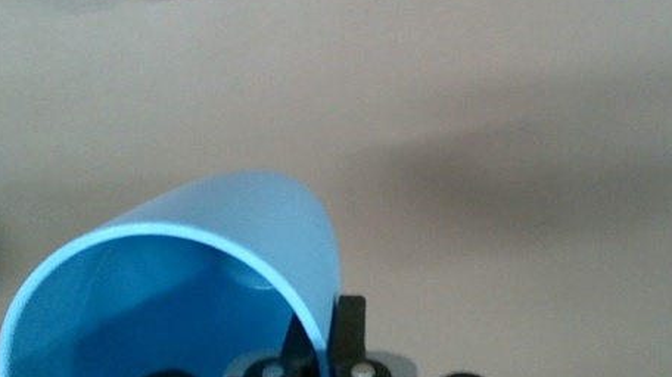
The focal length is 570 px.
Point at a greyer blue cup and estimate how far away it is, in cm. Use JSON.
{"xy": [193, 283], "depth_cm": 21.3}
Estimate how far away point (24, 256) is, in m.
0.423
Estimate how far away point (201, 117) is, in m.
0.395
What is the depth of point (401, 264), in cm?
40.8
